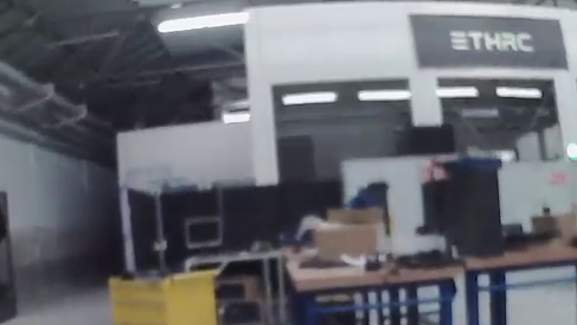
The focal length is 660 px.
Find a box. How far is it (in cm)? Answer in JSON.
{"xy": [358, 239], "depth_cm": 389.0}
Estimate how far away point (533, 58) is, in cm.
550.8
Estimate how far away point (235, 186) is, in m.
7.279
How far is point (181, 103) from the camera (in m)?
9.470
